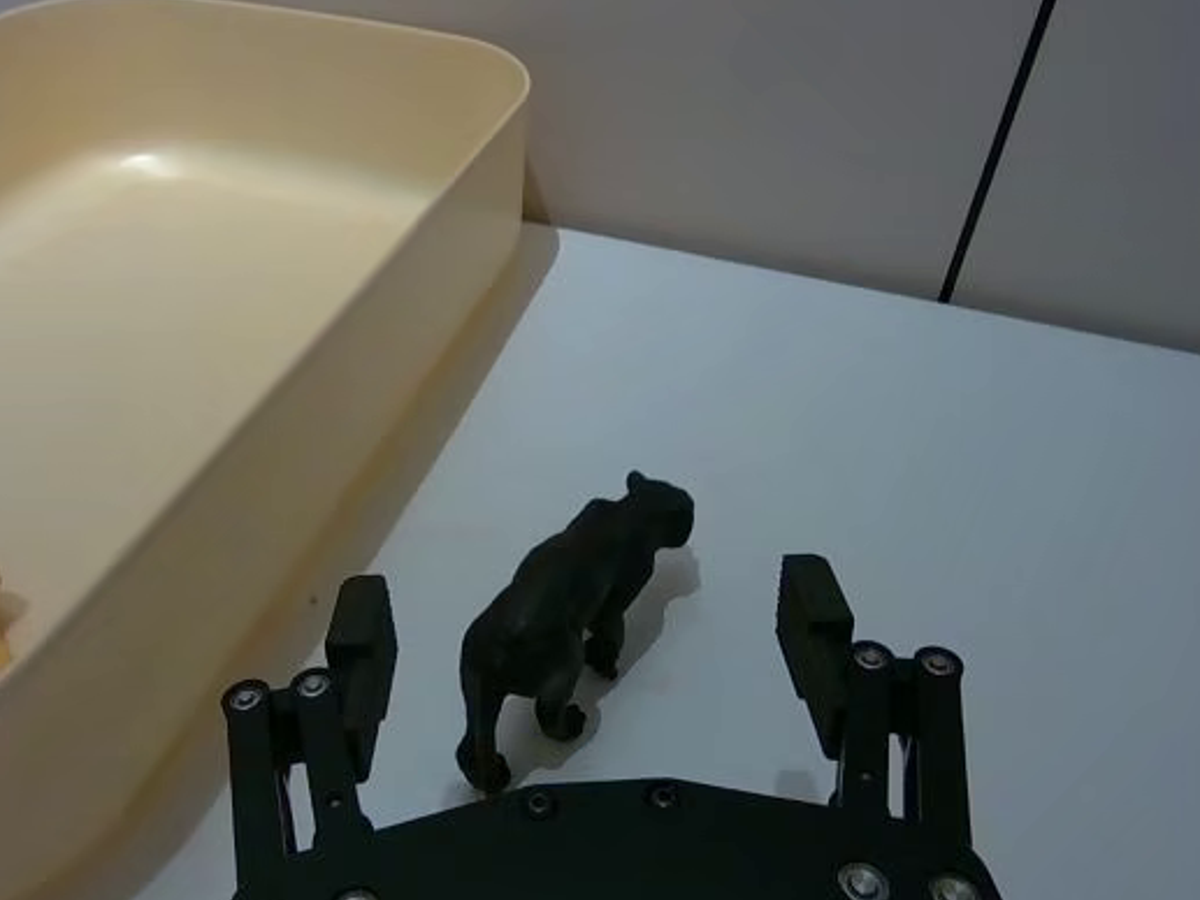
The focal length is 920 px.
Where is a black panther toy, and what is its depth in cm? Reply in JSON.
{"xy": [569, 604], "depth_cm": 21.7}
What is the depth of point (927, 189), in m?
0.38
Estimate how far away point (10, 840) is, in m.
0.19
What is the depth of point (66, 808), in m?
0.20
